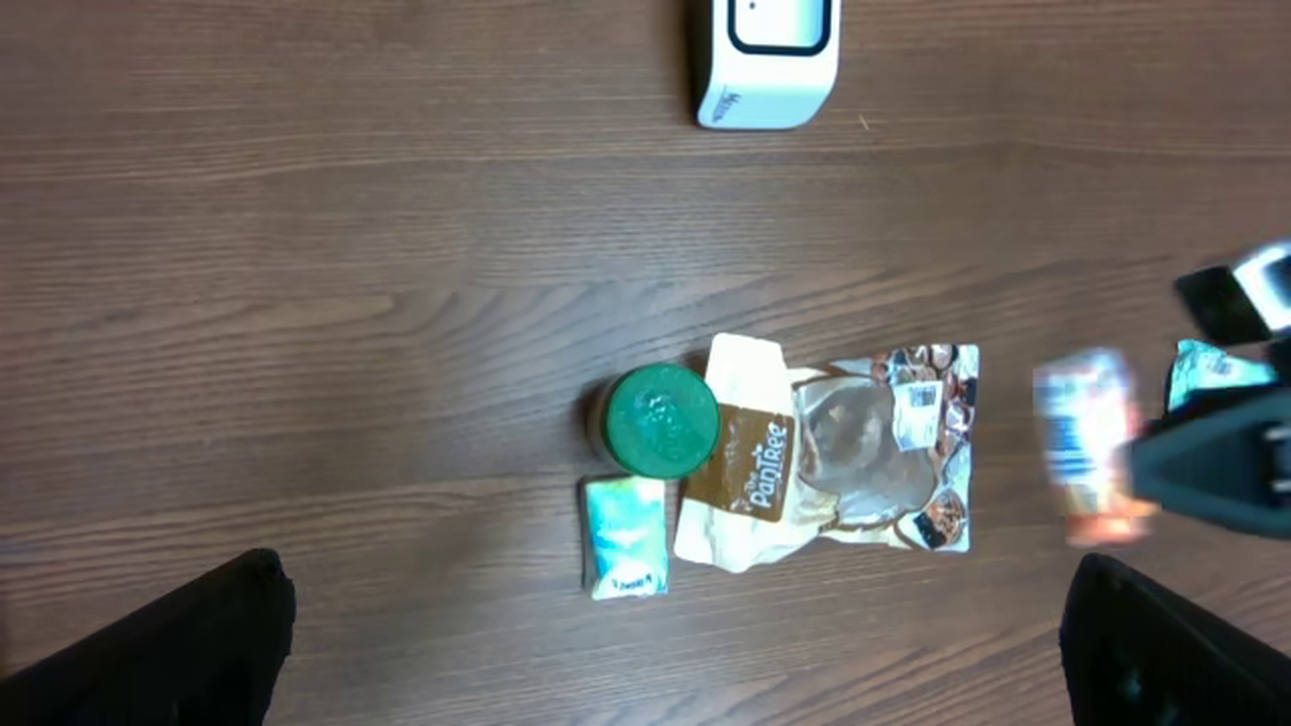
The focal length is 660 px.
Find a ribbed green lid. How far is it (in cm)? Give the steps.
Pixel: (660, 410)
Edges: (606, 420), (719, 420)
Apparent span = 719 − 606 = 113 px
Physical span ≈ 6.4 cm
Distance = focal length × physical span ÷ apparent span = 660 × 6.4 ÷ 113 = 37.4 cm
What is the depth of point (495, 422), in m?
0.433
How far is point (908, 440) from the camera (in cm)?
47.7
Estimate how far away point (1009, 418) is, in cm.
51.8
